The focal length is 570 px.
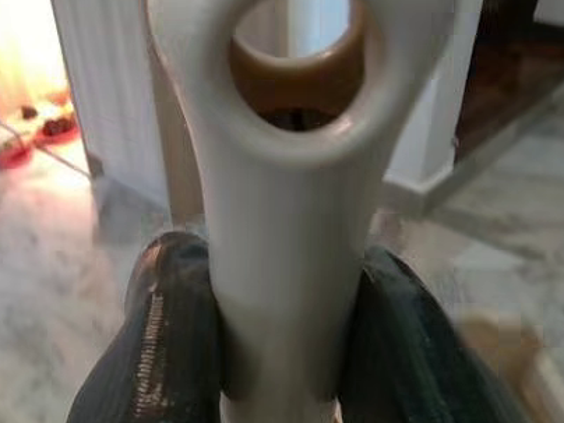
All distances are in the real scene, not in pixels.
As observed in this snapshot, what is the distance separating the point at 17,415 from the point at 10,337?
0.197 meters

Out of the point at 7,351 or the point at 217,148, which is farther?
the point at 7,351

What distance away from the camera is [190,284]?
7.8 centimetres

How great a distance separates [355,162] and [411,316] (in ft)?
0.070

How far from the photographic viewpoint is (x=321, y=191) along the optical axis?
6.3cm

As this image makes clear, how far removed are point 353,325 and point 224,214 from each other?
0.087ft

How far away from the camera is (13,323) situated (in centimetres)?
110.9

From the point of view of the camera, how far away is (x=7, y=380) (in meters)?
0.989

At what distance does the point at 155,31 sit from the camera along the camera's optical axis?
0.062 m

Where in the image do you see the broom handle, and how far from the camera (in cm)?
(291,182), 6.2 cm

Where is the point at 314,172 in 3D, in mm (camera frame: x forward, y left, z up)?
(61, -3, 4)

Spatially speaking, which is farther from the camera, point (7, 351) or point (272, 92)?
point (7, 351)

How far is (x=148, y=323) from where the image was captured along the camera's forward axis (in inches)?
2.81

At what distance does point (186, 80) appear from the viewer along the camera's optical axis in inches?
2.42

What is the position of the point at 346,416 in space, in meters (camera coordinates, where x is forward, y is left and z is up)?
(0.079, -0.009, -0.028)

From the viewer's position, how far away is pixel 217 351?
7.2 cm

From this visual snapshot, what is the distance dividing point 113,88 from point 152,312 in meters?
1.322
